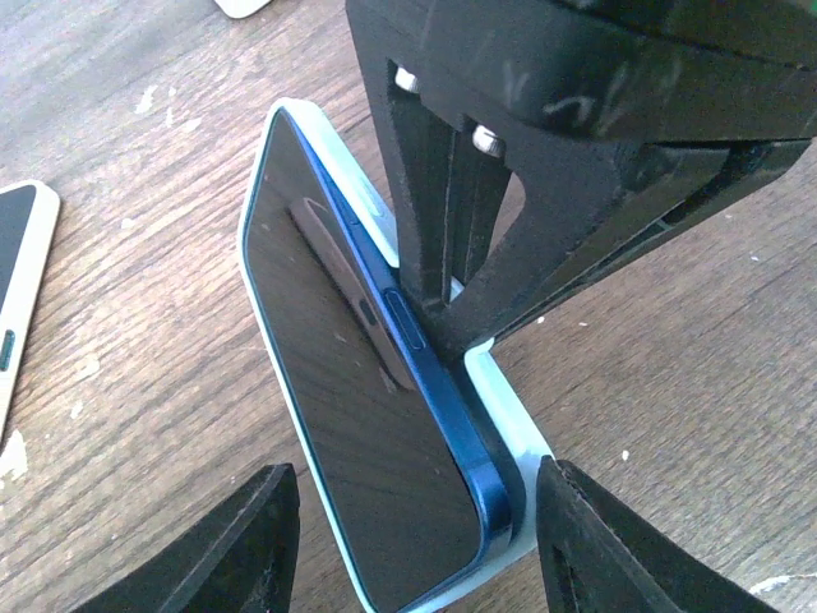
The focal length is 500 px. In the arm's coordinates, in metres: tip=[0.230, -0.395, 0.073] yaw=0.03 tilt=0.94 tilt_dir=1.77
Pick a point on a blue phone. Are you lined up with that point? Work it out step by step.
Blue phone: pixel (418, 488)
Where the gripper would land if lowered straight down: (429, 500)
Offset right in the picture ≈ -0.003 m
Offset up in the picture ≈ 0.003 m
Picture right, in the arm's axes = (cos(yaw), sin(yaw)) = (cos(0.03), sin(0.03)) = (1.000, 0.030)
Picture up, in the arm's axes = (-sin(yaw), cos(yaw)) = (-0.030, 1.000)
Move = offset right × picture right + offset up × picture up = -0.003 × (1.000, 0.030) + 0.003 × (-0.030, 1.000) = (-0.003, 0.003) m
New position = tip + move = (0.230, -0.395) + (-0.003, 0.003) = (0.227, -0.392) m
Distance to move = √((-0.003)² + 0.003²) = 0.004 m
Lined up (within 0.02 m)? 0.004 < 0.02, so yes
